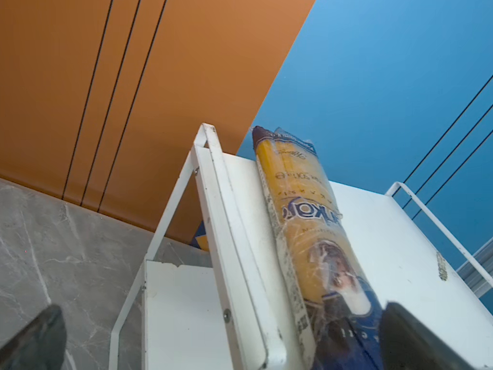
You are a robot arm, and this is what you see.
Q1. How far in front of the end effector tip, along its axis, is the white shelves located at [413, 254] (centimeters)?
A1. Approximately 19.5 cm.

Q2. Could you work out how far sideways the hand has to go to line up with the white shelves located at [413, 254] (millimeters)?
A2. 202 mm to the right.

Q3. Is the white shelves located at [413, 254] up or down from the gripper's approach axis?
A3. Down.

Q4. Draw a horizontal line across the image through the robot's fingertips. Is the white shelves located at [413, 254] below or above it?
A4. Above.

